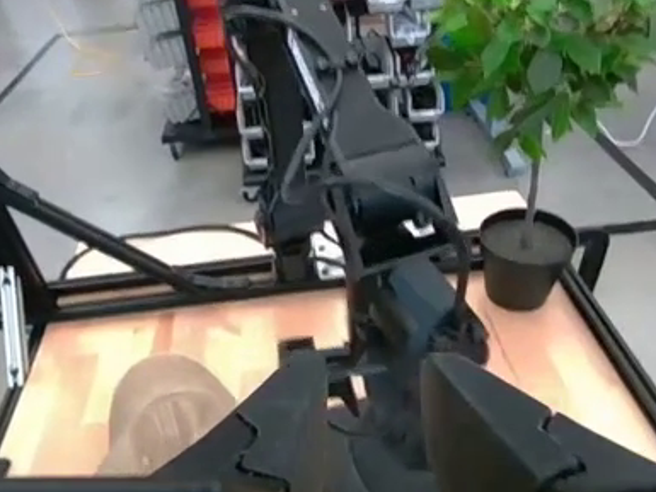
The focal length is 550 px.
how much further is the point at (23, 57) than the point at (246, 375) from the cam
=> 333.9 cm more distance.
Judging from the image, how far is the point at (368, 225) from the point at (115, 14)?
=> Around 502.1 cm.
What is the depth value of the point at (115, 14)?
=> The depth is 464.5 cm.
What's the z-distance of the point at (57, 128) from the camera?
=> Maybe 321.7 cm.
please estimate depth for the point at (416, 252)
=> About 38.0 cm.
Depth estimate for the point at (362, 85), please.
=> Estimated at 41.4 cm.
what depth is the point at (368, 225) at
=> I'd say 37.8 cm.
